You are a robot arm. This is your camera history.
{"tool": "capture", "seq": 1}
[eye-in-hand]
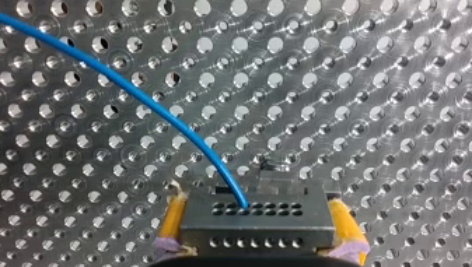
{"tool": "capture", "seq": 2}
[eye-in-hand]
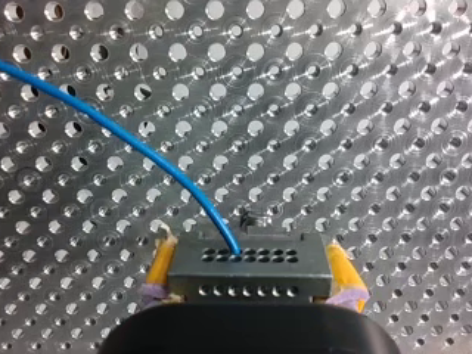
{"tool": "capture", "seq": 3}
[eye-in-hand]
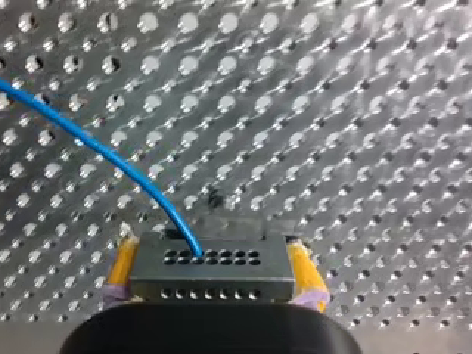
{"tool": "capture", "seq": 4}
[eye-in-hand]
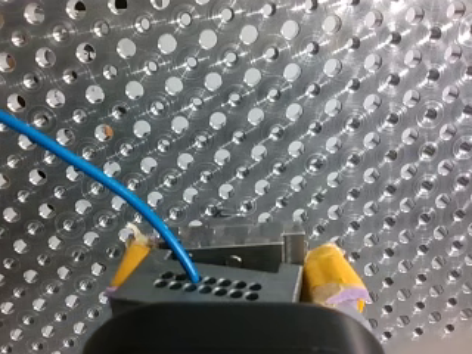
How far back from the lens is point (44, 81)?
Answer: 8.9 inches.
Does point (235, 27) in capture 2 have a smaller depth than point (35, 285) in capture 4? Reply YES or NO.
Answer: YES.
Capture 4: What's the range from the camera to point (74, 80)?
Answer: 8.9 inches.
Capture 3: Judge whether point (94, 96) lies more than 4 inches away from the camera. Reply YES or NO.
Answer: YES.
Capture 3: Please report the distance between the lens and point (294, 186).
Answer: 10.5 inches.
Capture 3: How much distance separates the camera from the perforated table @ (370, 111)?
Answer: 9.8 inches.
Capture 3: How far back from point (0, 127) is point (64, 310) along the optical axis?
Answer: 2.2 inches.
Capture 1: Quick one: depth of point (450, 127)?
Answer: 9.9 inches.
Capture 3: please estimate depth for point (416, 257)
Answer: 11.5 inches.
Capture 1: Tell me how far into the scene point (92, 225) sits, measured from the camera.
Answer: 11.9 inches.
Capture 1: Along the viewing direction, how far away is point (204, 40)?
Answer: 9.7 inches.
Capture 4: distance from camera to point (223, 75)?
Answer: 9.0 inches.
